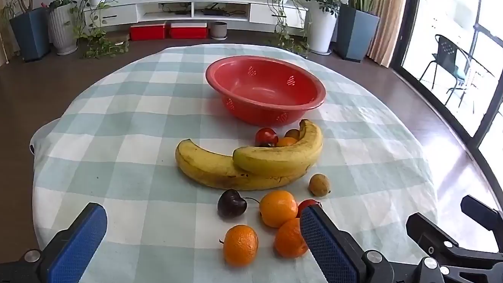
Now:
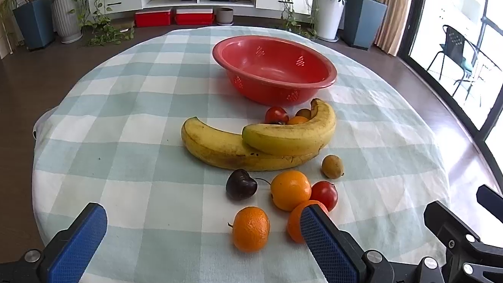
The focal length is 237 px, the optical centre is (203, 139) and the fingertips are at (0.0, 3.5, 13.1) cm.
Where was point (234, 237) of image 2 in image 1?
[225, 253]
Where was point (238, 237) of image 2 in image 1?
[228, 253]
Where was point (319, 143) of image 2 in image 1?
[305, 164]
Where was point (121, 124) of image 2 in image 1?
[118, 144]
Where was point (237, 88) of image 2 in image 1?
[229, 109]
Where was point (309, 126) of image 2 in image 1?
[297, 149]
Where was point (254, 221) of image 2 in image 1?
[243, 238]
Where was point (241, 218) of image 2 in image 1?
[231, 236]
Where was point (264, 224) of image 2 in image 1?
[253, 240]
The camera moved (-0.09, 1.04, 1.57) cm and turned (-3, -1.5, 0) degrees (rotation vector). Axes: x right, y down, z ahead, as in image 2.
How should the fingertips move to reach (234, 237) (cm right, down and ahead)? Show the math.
Match in image 1: (225, 253)
Lens distortion: too large to triangulate
Depth ≈ 18.2 cm
Right of the camera ≈ 2.6 cm
Down from the camera ≈ 8.1 cm
Offset = (right, down, depth) − fingertips = (2.6, 8.1, 18.2) − (0.0, 3.5, 13.1) = (2.6, 4.6, 5.1) cm
Would closing now pinch that exact spot? no
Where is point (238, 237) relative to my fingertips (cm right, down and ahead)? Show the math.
Match in image 1: (228, 253)
Lens distortion: too large to triangulate
Depth ≈ 17.8 cm
Right of the camera ≈ 2.9 cm
Down from the camera ≈ 7.9 cm
Offset = (right, down, depth) − fingertips = (2.9, 7.9, 17.8) − (0.0, 3.5, 13.1) = (2.9, 4.4, 4.7) cm
Would closing now pinch that exact spot? no
